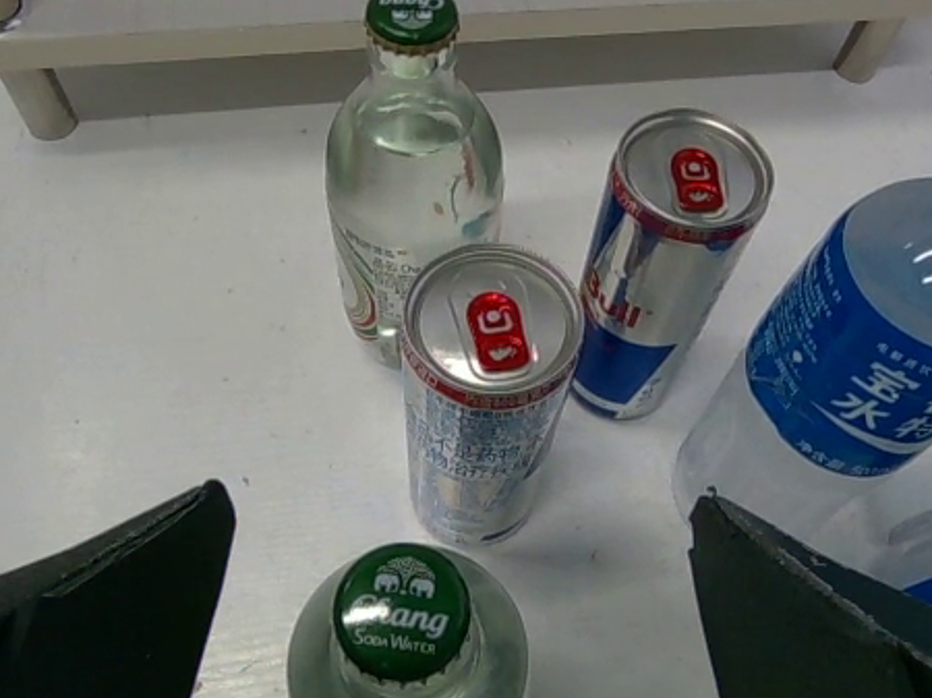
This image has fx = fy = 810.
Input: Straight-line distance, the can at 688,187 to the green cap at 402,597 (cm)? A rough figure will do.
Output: 17 cm
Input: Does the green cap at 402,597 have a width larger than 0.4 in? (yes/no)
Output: Yes
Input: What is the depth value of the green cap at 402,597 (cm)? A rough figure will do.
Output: 15 cm
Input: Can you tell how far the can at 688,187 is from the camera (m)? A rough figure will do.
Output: 0.26 m
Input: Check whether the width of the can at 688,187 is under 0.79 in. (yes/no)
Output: No
